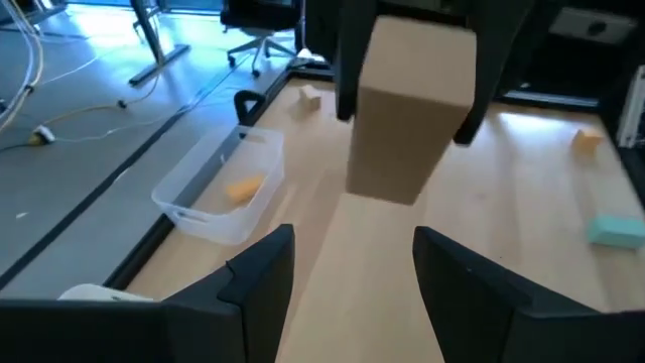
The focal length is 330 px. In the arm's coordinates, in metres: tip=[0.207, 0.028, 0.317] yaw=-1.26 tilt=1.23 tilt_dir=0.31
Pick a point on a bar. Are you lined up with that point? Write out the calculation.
Bar: at (409, 111)
Going straight down, the gripper lands: below the picture
Gap right in the picture ≈ 0.014 m
Gap up in the picture ≈ 0.011 m
Picture right, in the arm's axes = (cos(yaw), sin(yaw)) = (cos(-1.26), sin(-1.26)) = (0.306, -0.952)
Picture up, in the arm's axes = (-sin(yaw), cos(yaw)) = (0.952, 0.306)
Move = gap right * picture right + gap up * picture up = 0.014 * (0.306, -0.952) + 0.011 * (0.952, 0.306) = (0.015, -0.010) m
New position = tip + move = (0.207, 0.028) + (0.015, -0.010) = (0.222, 0.018) m
Length of the move = sqrt(0.015^2 + (-0.010)^2) = 0.018 m
Lined up (within 0.02 m)? 0.018 < 0.02, so yes
